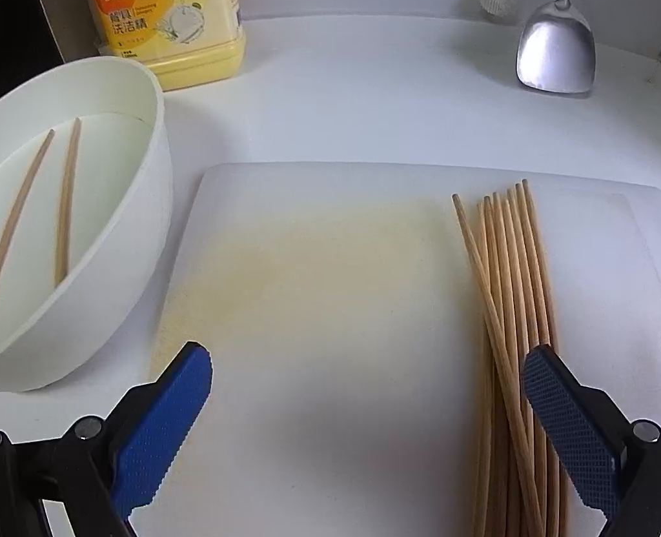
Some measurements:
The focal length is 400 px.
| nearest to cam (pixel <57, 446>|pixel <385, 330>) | pixel <57, 446> |
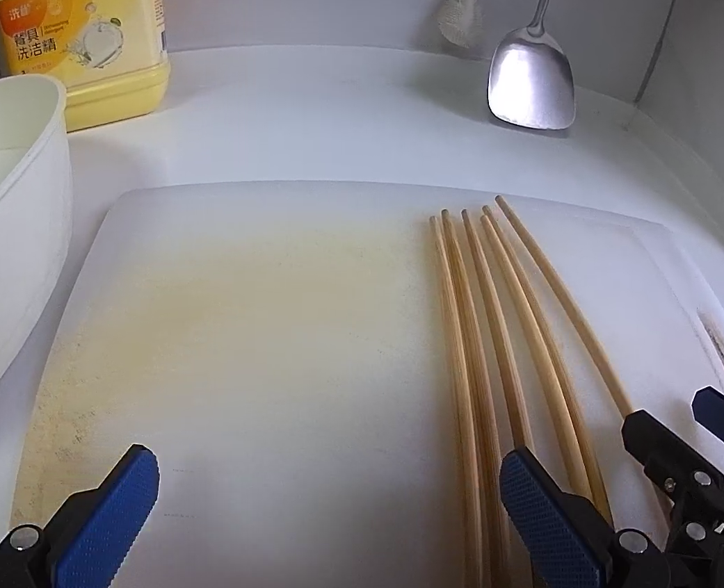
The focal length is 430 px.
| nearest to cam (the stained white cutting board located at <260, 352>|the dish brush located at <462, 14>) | the stained white cutting board |
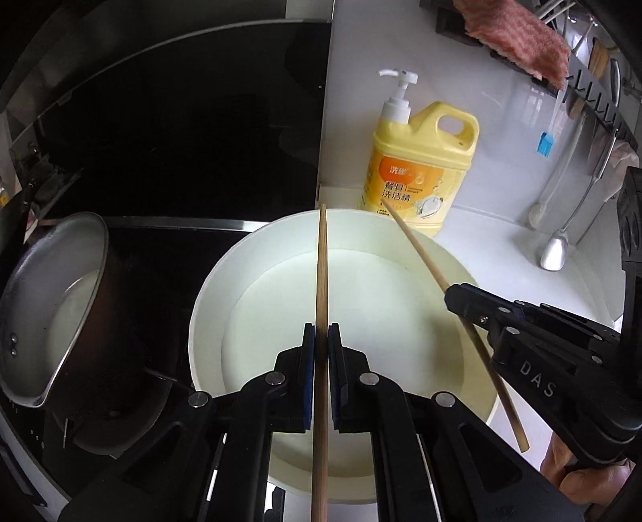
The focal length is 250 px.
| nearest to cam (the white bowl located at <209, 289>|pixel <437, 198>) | the white bowl located at <209, 289> |
